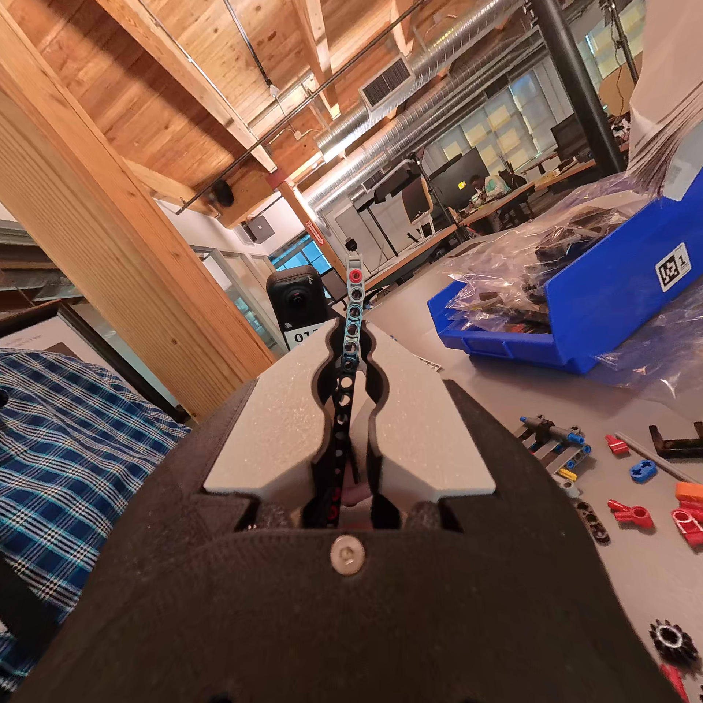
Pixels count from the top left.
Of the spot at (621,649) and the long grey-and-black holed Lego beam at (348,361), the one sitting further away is the long grey-and-black holed Lego beam at (348,361).
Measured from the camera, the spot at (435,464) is 2.7 inches away.
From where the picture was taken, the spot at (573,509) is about 2.4 inches away.
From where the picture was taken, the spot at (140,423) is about 12.6 inches away.
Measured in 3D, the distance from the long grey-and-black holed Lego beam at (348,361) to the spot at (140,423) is 12.1 inches.
